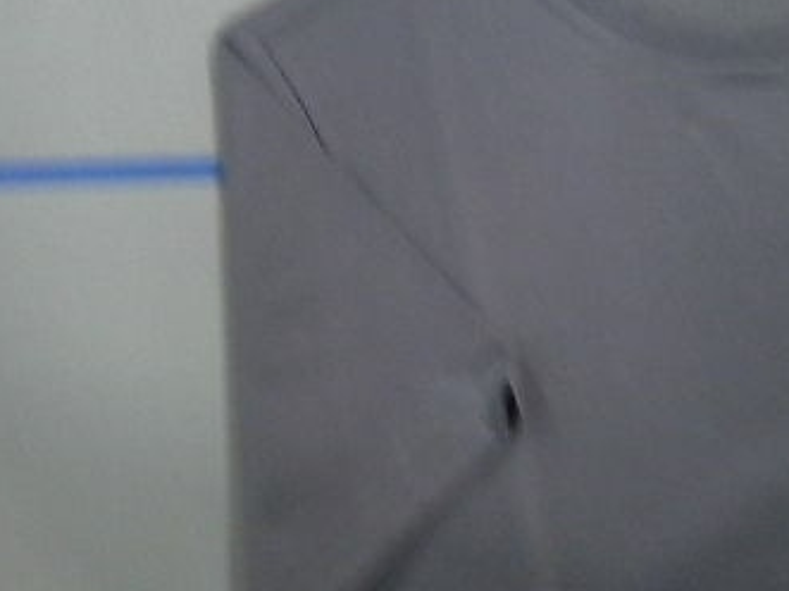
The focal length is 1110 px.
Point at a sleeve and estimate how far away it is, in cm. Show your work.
Position in the image: (373, 396)
Endpoints: (228, 369), (509, 356)
Size in the image = sqrt((509 - 228)**2 + (369 - 356)**2) = 281 px
Actual size ~ 11.2 cm
Depth = focal length * actual size / size in the image = 1110 * 11.2 / 281 = 44.2 cm
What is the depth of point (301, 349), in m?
0.44
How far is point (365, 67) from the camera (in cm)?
47.3
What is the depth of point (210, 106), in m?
0.47
